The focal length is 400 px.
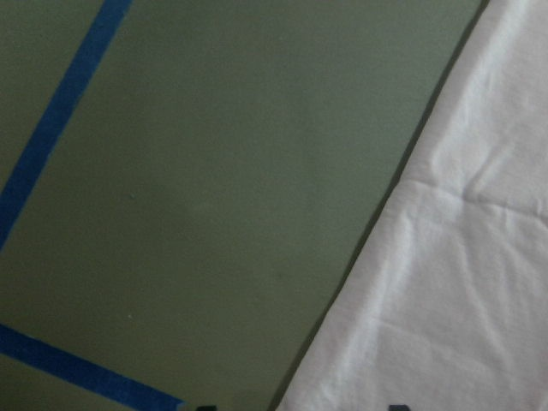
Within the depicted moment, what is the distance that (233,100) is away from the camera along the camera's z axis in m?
0.167

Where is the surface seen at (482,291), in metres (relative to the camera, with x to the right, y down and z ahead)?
(0.090, 0.036, 0.171)

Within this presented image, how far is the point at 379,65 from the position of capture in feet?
0.574

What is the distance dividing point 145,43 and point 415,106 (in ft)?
0.390

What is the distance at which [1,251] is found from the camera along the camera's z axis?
6.10 inches

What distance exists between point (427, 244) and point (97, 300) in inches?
5.41

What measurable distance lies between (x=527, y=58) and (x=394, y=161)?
80mm

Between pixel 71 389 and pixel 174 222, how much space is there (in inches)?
2.97

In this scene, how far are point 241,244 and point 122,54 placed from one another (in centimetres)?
9.2

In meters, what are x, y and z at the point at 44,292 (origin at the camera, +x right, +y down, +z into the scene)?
(-0.090, 0.033, 0.155)

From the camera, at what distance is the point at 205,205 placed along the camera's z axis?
0.163 meters

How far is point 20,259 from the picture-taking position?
0.155 metres

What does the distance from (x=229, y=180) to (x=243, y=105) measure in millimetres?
32

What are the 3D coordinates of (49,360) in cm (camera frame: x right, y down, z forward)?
(-8.7, 5.9, 15.4)

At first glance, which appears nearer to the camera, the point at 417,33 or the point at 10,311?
the point at 10,311

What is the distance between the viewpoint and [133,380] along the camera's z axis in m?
0.156

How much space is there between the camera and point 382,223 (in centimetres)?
16.9

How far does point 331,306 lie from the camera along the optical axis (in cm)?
16.5

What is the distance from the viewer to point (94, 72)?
0.163 meters
